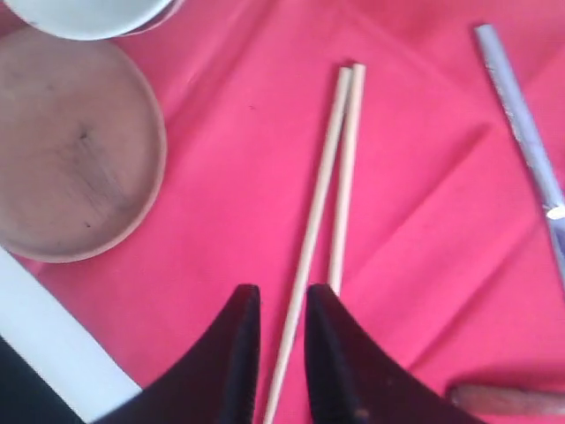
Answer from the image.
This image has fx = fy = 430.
Checking: how far is pixel (377, 155) from my camera right now (m)? A rough figure will do. 0.26m, roughly.
Is it more than 0.1m from the camera to pixel (111, 77)? Yep
Is pixel (300, 76) less than 0.1m out from the lens? Nope
From this vantage point, how far off is pixel (268, 230) (m)? A rough figure will do. Roughly 0.27m from the viewpoint.
How far does the camera sit from pixel (109, 202) (m)? A rough figure will do. About 0.28m.
Let me know whether pixel (563, 222) is farther from the camera than 0.44m. Nope
Tell me the distance between the camera and pixel (415, 339). Report lengths in m. A rough figure will do. Its depth is about 0.26m.
